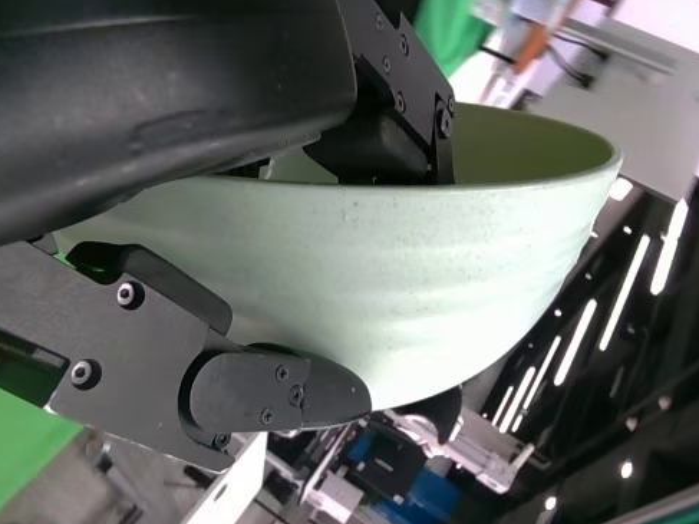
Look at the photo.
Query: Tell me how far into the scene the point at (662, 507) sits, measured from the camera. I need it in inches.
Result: ~146.0 inches
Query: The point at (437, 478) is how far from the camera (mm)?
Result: ~6580 millimeters
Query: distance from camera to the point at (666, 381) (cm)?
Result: ~441.7 centimeters
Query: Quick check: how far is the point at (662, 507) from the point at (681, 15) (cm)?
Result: ~343.6 centimeters
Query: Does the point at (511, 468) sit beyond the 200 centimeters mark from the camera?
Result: Yes
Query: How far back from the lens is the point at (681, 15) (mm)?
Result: ~1524 millimeters
